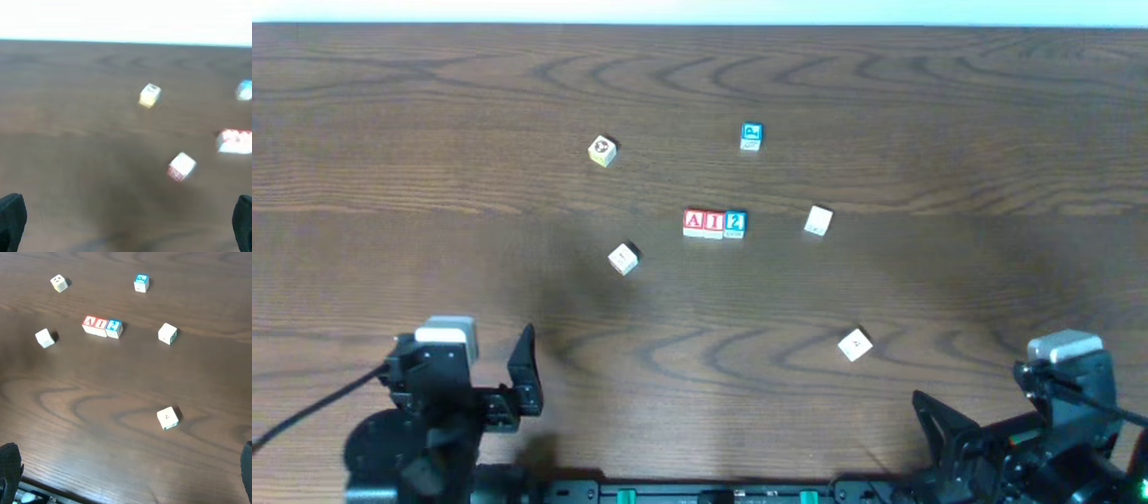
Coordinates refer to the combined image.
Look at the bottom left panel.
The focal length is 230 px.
<question>The blue block located at (141, 283): less than 13 in from camera?</question>
<answer>no</answer>
<question>depth of the spot at (59, 333)
Measure in inches.</question>
<answer>roughly 22.8 in</answer>
<question>What depth would a depth sensor at the camera report for the spot at (6, 276) in inches?</question>
<answer>roughly 27.8 in</answer>
